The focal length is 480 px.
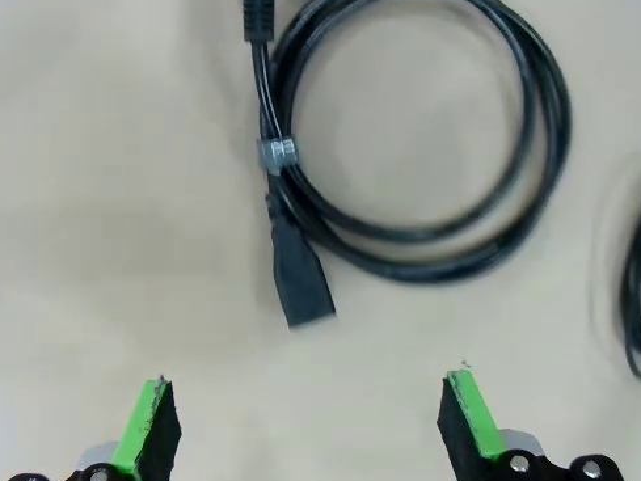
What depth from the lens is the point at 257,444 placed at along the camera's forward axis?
0.234 m

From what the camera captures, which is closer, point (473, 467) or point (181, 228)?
point (473, 467)

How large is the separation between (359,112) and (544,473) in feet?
0.553

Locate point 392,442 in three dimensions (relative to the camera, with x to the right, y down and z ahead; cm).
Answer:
(4.0, 11.0, 24.2)

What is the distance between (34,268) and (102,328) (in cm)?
4.7

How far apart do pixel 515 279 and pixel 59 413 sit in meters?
0.257

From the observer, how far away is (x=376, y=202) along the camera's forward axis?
22.0cm

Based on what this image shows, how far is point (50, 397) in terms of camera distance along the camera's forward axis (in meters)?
0.219

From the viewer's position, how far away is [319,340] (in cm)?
22.8

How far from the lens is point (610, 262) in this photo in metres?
0.239

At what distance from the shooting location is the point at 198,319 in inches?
8.67

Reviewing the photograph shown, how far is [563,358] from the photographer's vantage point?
0.806 ft

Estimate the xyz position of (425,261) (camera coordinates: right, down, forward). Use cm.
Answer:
(5.1, 1.0, 22.6)

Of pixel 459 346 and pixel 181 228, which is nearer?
pixel 181 228

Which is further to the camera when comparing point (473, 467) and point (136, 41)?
point (136, 41)

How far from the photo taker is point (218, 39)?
20.1 cm

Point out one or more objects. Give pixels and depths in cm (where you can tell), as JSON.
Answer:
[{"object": "tan table", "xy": [47, 207], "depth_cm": 20.4}, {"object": "plug cable", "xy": [547, 115]}]

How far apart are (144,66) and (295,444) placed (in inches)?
8.07
